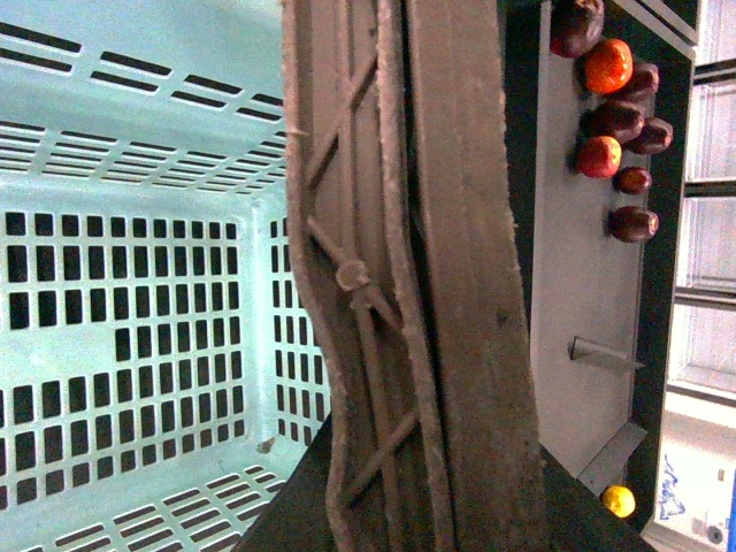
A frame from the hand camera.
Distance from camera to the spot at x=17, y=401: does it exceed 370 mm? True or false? False
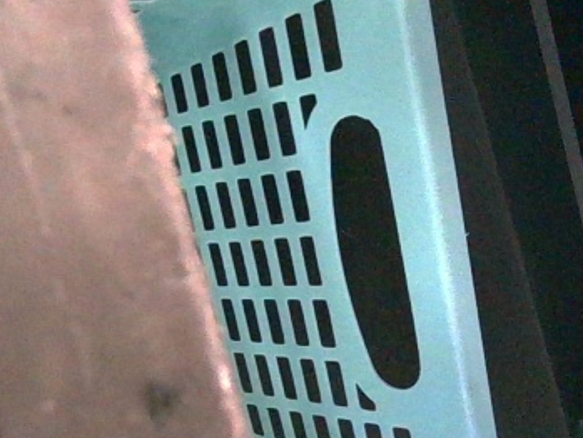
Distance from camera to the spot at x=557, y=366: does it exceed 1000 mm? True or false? False
